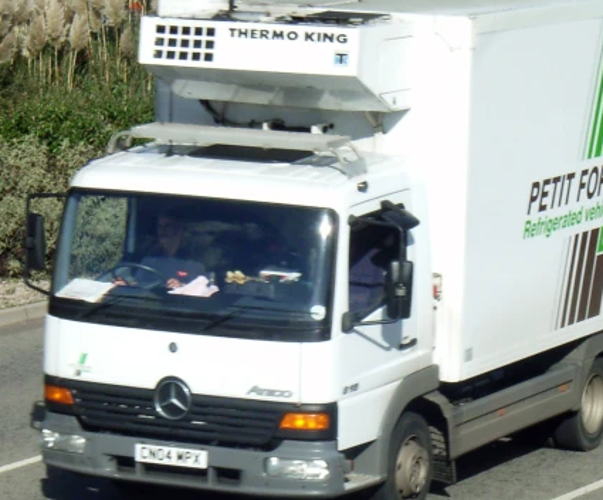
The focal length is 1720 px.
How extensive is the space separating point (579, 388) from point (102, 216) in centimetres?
375

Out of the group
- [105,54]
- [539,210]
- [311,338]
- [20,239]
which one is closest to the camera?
[311,338]

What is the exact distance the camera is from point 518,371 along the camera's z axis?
11.8 metres

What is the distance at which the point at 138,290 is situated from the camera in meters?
9.84

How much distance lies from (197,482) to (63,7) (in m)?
14.1

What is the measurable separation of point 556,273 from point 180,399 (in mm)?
3011

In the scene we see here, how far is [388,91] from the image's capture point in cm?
999

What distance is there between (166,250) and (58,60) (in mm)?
13962

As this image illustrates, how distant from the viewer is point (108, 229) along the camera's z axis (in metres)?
10.1

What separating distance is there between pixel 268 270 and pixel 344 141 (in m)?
0.94

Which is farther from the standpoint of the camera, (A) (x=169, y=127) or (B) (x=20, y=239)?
(B) (x=20, y=239)

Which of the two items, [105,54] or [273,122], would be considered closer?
[273,122]

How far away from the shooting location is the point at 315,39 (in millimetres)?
9886

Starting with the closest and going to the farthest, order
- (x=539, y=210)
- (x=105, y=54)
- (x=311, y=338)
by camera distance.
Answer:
(x=311, y=338)
(x=539, y=210)
(x=105, y=54)

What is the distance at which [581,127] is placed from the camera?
11.5 m

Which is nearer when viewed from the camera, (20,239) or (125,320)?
(125,320)

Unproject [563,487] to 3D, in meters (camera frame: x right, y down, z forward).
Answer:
(1.73, 1.56, 11.37)

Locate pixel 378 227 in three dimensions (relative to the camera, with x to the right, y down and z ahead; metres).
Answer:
(0.43, -0.12, 9.73)

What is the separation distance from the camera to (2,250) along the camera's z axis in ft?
60.4

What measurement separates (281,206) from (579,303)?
2.98 m

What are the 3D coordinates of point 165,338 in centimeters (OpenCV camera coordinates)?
(-76, 49, 961)

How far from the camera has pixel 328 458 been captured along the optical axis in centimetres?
949

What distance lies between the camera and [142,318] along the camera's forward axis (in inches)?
382
